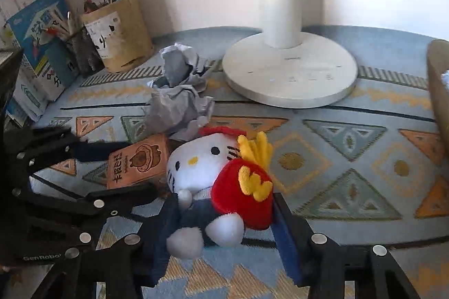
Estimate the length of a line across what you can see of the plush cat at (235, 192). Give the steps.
Physical size ≈ 5.0 cm
Edges: (175, 192), (272, 192)
Size in pixels = 272 - 175 = 97 px
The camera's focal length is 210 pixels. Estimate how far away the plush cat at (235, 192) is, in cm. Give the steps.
Distance from the camera = focal length * physical size / size in pixels = 210 * 5.0 / 97 = 10.8 cm
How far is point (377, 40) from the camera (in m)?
0.230
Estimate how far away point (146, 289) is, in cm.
11.4
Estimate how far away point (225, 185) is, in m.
0.099
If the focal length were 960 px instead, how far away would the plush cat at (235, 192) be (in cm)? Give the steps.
Distance from the camera = focal length * physical size / size in pixels = 960 * 5.0 / 97 = 49.5 cm
